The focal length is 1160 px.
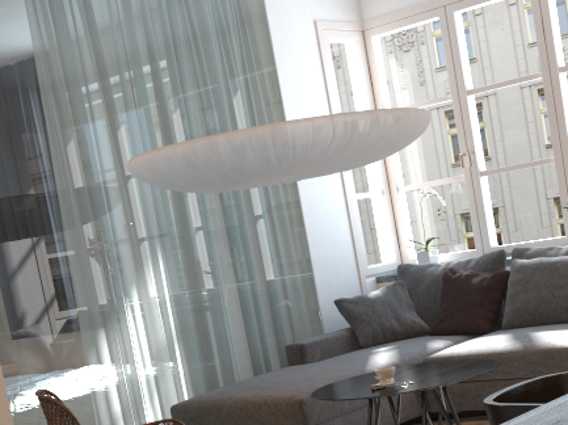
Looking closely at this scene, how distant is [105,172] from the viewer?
6405 millimetres

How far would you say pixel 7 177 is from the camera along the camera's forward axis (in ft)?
19.5

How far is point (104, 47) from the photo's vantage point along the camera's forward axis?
6535 millimetres

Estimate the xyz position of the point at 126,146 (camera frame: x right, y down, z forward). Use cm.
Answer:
(-85, -35, 654)

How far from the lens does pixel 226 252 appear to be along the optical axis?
6961mm

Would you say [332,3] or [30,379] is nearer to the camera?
[30,379]

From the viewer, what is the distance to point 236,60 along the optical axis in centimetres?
728

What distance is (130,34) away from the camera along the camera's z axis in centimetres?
669

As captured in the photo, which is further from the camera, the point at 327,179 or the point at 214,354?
the point at 327,179

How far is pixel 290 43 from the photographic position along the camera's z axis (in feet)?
25.1

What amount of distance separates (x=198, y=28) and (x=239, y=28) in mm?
343

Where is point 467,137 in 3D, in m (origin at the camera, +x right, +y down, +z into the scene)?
(1.21, -0.50, 7.73)

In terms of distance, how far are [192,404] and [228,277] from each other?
1.06 meters

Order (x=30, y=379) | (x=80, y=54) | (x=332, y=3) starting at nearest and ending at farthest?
(x=30, y=379)
(x=80, y=54)
(x=332, y=3)

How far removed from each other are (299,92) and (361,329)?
1.63m

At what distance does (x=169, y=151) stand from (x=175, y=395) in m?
1.85

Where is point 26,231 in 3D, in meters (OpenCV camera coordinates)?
(-1.28, 0.11, 5.98)

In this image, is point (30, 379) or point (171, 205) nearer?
point (30, 379)

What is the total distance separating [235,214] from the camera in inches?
278

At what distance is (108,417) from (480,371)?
2.22 metres

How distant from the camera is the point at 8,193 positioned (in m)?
5.94

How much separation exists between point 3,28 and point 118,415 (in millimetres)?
2029

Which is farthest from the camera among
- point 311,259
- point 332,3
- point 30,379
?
point 332,3
